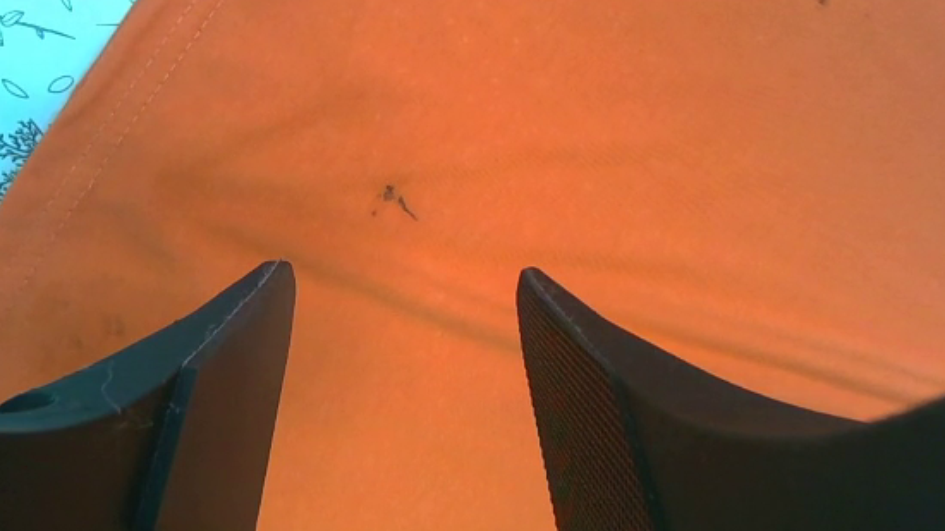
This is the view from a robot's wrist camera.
Quick sanity check: is the orange cloth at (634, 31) closer than 7.9 cm to the end effector tips? Answer yes or no.
No.
